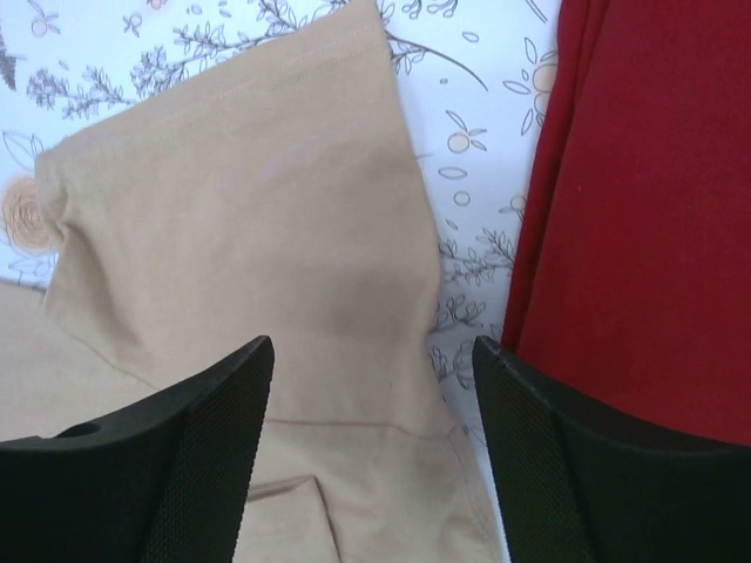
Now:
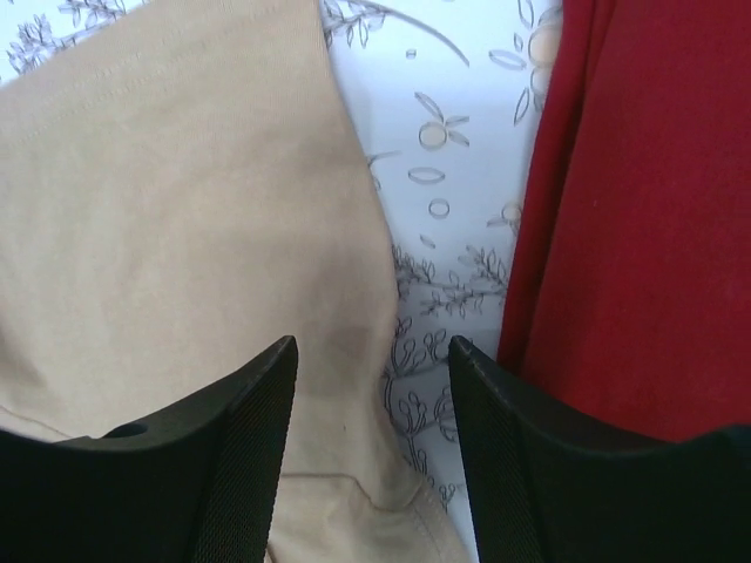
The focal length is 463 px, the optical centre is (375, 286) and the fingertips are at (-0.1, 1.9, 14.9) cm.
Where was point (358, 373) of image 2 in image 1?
[405, 339]
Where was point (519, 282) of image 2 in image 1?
[522, 259]
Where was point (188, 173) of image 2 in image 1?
[278, 173]
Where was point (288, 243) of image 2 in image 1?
[354, 230]
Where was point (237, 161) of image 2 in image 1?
[318, 165]
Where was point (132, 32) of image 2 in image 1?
[243, 67]
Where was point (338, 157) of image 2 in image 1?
[398, 166]
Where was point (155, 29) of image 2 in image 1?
[262, 66]
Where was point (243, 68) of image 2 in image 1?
[326, 94]
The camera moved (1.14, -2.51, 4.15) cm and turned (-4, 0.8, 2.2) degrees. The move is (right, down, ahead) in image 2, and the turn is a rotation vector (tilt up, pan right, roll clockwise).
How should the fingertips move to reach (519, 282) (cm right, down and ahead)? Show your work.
Match in image 1: (522, 259)
Lens distortion: small
Without the rotation = (522, 259) rotated by (4, -0.8, -2.2) degrees = (514, 221)
Disparity in y = 221 − 282 = -61 px
Pixels from centre = 221 − 286 = -65 px
Depth = (focal length × move down − pixels from centre × move ahead) ÷ disparity = (463 × (-2.51) − (-65) × 4.15) ÷ (-61) = (-1162.13 − (-269.75)) ÷ (-61) = -892.38 ÷ (-61) = 14.6 cm
Right of the camera = (x − centre x) × depth ÷ focal length = (519 − 375) × 14.6 ÷ 463 = 4.5 cm
Down from the camera = (y − centre y) × depth ÷ focal length = (282 − 286) × 14.6 ÷ 463 = -0.1 cm
From the fingertips = (right, down, depth) − fingertips = (4.5, -0.1, 14.6) − (-0.1, 1.9, 14.9) = (4.6, -2.0, -0.3) cm
Between the fingers? maybe
